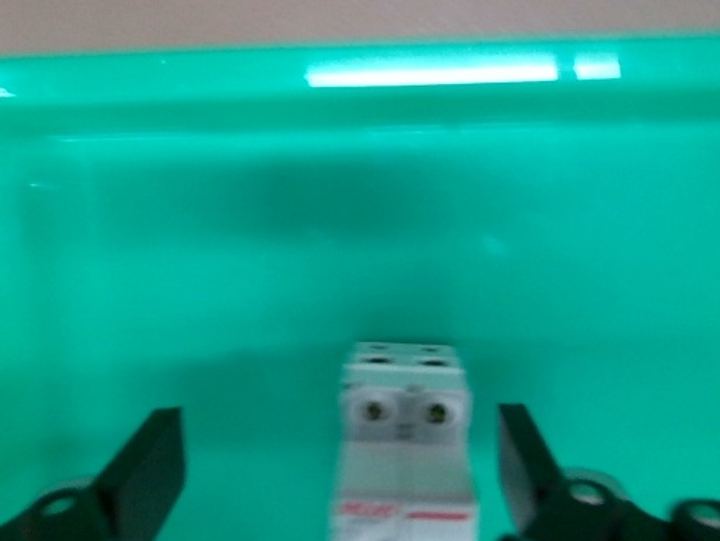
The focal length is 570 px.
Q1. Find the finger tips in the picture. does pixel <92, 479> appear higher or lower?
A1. lower

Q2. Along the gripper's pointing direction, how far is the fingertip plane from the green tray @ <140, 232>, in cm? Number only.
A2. 4.6

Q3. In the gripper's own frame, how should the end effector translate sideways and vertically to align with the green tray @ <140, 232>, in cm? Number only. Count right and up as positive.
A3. (-7.3, 4.8)

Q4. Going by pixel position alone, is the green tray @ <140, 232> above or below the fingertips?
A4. above

